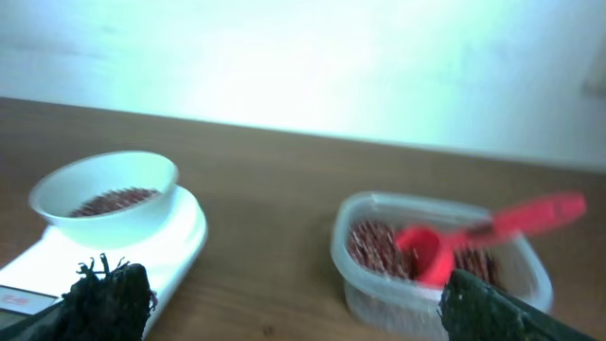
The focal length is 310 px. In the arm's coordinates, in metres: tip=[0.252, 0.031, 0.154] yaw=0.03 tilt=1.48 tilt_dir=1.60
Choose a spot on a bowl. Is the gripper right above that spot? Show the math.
Bowl: at (116, 170)
Spot straight below the gripper: below the image
Offset right in the image: about -0.207 m
Offset up in the image: about 0.232 m
Image right, in the arm's axes = (cos(yaw), sin(yaw)) = (cos(0.03), sin(0.03)) = (1.000, 0.030)
Image up, in the arm's axes = (-sin(yaw), cos(yaw)) = (-0.030, 1.000)
Move = offset right * image right + offset up * image up = -0.207 * (1.000, 0.030) + 0.232 * (-0.030, 1.000) = (-0.214, 0.226) m
Goal = tip + move = (0.252, 0.031) + (-0.214, 0.226) = (0.038, 0.257) m
Length of the move = sqrt((-0.214)^2 + 0.226^2) = 0.311 m
Lined up (within 0.02 m)? 0.311 >= 0.02, so no
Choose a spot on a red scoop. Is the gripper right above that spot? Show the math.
Red scoop: at (552, 211)
Spot straight below the gripper: below the image
Offset right in the image: about 0.152 m
Offset up in the image: about 0.082 m
Image right, in the arm's axes = (cos(yaw), sin(yaw)) = (cos(0.03), sin(0.03)) = (1.000, 0.030)
Image up, in the arm's axes = (-sin(yaw), cos(yaw)) = (-0.030, 1.000)
Move = offset right * image right + offset up * image up = 0.152 * (1.000, 0.030) + 0.082 * (-0.030, 1.000) = (0.150, 0.087) m
Goal = tip + move = (0.252, 0.031) + (0.150, 0.087) = (0.402, 0.118) m
Length of the move = sqrt(0.150^2 + 0.087^2) = 0.173 m
Lined up (within 0.02 m)? 0.173 >= 0.02, so no
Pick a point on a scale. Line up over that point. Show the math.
Scale: at (39, 276)
Spot straight below the gripper: below the image
Offset right in the image: about -0.230 m
Offset up in the image: about 0.120 m
Image right, in the arm's axes = (cos(yaw), sin(yaw)) = (cos(0.03), sin(0.03)) = (1.000, 0.030)
Image up, in the arm's axes = (-sin(yaw), cos(yaw)) = (-0.030, 1.000)
Move = offset right * image right + offset up * image up = -0.230 * (1.000, 0.030) + 0.120 * (-0.030, 1.000) = (-0.234, 0.113) m
Goal = tip + move = (0.252, 0.031) + (-0.234, 0.113) = (0.018, 0.144) m
Length of the move = sqrt((-0.234)^2 + 0.113^2) = 0.260 m
Lined up already (within 0.02 m)? 0.260 >= 0.02, so no
